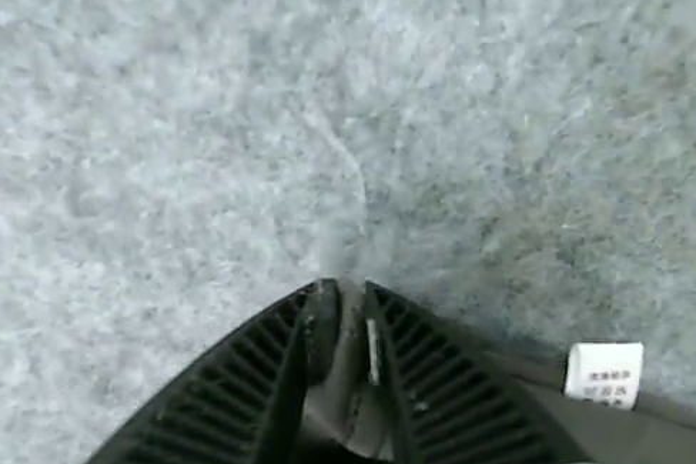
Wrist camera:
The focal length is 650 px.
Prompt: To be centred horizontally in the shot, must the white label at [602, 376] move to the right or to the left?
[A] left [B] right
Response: [A]

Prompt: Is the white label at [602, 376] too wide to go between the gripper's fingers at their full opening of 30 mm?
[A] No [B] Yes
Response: [A]

